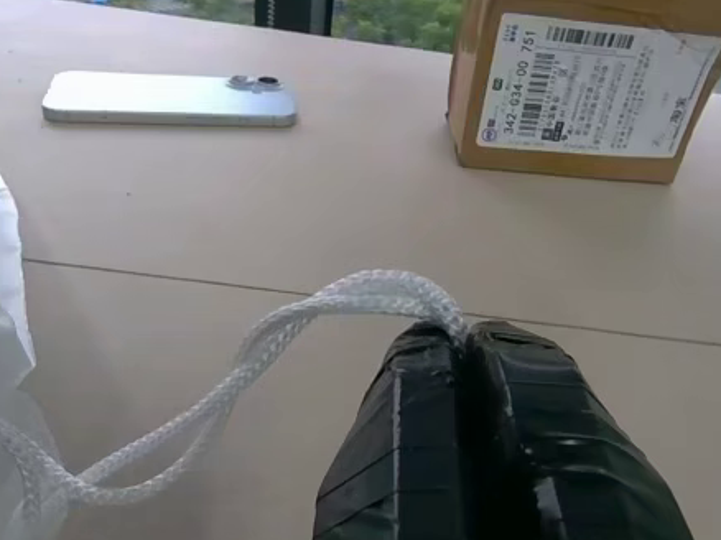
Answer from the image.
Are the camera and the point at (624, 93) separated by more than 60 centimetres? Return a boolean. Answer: False
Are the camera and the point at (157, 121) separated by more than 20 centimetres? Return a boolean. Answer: True
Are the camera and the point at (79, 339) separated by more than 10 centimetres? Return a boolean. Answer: True
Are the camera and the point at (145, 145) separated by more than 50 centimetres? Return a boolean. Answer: False
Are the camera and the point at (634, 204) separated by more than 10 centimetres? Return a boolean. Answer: True
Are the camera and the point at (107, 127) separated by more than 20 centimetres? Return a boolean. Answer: True
